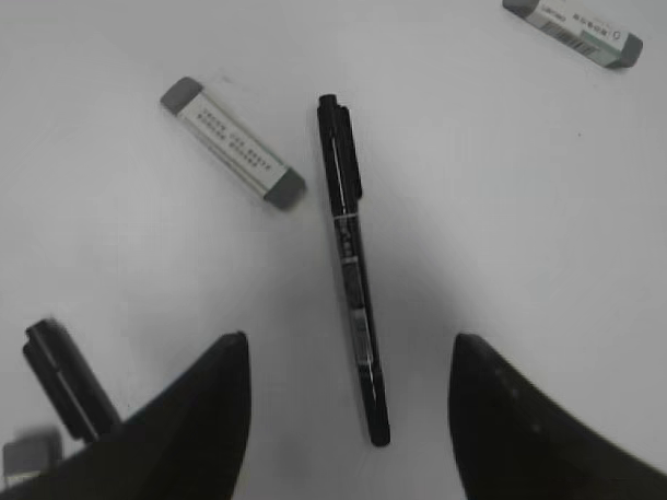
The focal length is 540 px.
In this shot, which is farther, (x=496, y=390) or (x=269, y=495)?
(x=269, y=495)

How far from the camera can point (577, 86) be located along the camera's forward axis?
237 millimetres

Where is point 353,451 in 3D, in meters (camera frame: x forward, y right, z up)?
(0.216, 0.008, -0.079)

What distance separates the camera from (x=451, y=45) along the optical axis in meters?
0.23

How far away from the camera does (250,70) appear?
21.5 cm

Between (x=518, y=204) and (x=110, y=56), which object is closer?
(x=110, y=56)

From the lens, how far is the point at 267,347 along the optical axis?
8.37 inches

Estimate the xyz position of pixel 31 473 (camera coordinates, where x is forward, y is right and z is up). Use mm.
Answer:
(193, -105, -78)

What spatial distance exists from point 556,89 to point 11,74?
0.22 metres

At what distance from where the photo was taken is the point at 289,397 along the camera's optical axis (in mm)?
213

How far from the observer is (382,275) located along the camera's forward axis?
0.22 meters

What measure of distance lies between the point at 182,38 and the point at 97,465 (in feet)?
0.59

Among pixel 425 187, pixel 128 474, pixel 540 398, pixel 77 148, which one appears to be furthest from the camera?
pixel 425 187

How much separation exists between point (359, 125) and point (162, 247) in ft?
0.30

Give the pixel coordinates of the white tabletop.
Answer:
(513, 206)

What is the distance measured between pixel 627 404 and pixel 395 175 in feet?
0.46

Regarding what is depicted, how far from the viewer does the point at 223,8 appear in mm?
214

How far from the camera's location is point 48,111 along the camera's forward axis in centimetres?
20.3

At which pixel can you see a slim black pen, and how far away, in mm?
(352, 266), 211 mm
